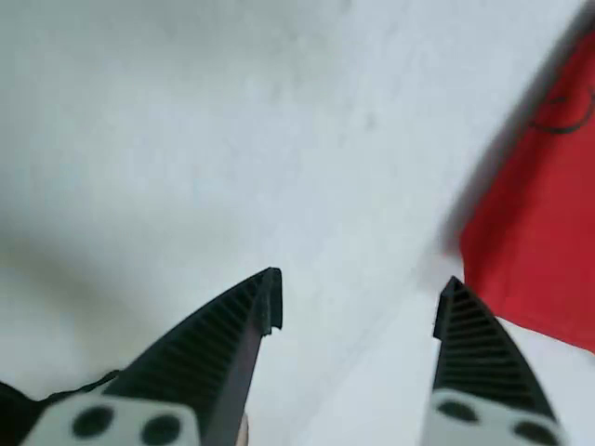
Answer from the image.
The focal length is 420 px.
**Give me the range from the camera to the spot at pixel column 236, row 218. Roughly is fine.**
From the lens, the spot at pixel column 236, row 218 is about 21 centimeters away.

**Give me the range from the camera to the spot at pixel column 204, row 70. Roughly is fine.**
From the lens, the spot at pixel column 204, row 70 is about 19 centimeters away.

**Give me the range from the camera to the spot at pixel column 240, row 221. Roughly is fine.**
From the lens, the spot at pixel column 240, row 221 is about 21 centimeters away.

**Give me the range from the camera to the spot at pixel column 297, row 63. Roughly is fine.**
From the lens, the spot at pixel column 297, row 63 is about 19 centimeters away.

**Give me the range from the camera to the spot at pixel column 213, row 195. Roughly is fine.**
From the lens, the spot at pixel column 213, row 195 is about 21 centimeters away.

